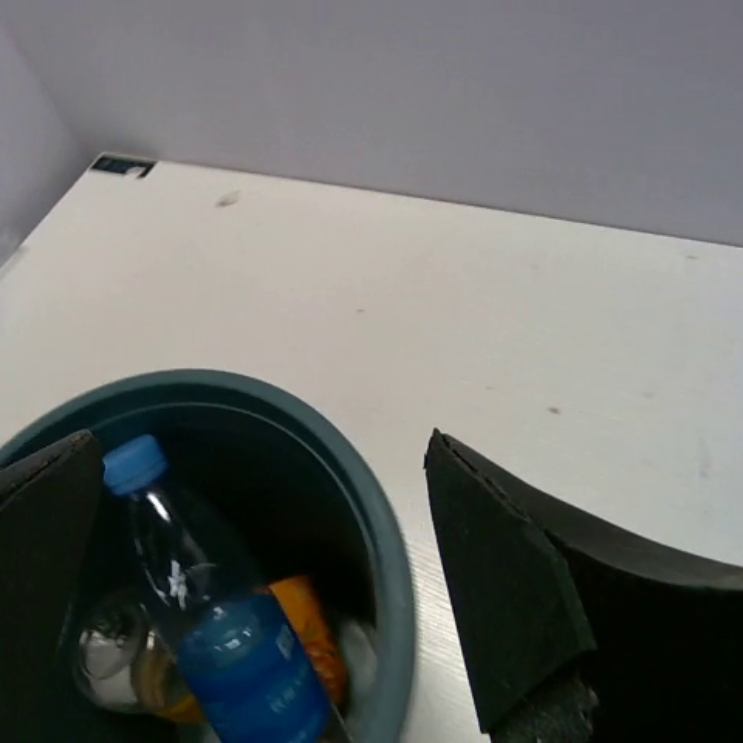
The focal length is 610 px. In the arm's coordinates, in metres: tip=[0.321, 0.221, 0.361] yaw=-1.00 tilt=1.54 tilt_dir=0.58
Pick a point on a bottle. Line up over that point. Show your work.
Bottle: pixel (231, 638)
Where the gripper would land: (408, 696)
Error right in the picture ~ -0.074 m
Error up in the picture ~ 0.005 m
Picture right, in the arm's axes = (cos(yaw), sin(yaw)) = (cos(-1.00), sin(-1.00)) = (0.540, -0.841)
Picture up, in the arm's axes = (-sin(yaw), cos(yaw)) = (0.841, 0.540)
Move = error right * picture right + error up * picture up = -0.074 * (0.540, -0.841) + 0.005 * (0.841, 0.540) = (-0.036, 0.065) m
Target = tip + move = (0.321, 0.221) + (-0.036, 0.065) = (0.285, 0.286) m
Length of the move = sqrt((-0.036)**2 + 0.065**2) = 0.074 m
Lined up already (within 0.02 m)? 0.074 >= 0.02, so no
